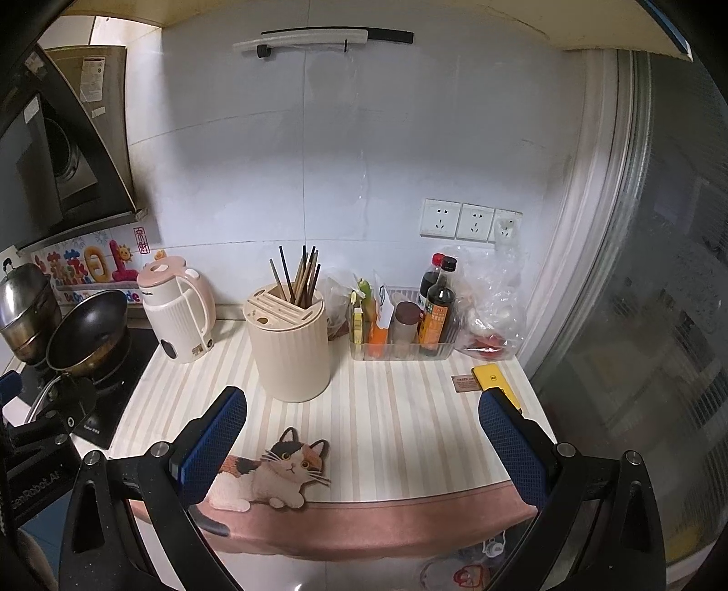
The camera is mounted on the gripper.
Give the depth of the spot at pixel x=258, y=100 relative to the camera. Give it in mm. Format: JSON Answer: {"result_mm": 412}
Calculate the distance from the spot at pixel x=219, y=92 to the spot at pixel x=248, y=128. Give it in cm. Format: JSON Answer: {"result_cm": 11.3}
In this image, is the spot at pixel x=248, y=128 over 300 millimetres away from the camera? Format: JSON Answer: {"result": true}
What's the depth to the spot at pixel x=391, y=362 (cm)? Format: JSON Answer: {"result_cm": 65.2}
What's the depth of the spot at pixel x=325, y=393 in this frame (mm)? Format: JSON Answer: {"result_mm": 570}
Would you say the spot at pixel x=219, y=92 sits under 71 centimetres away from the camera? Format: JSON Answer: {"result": true}
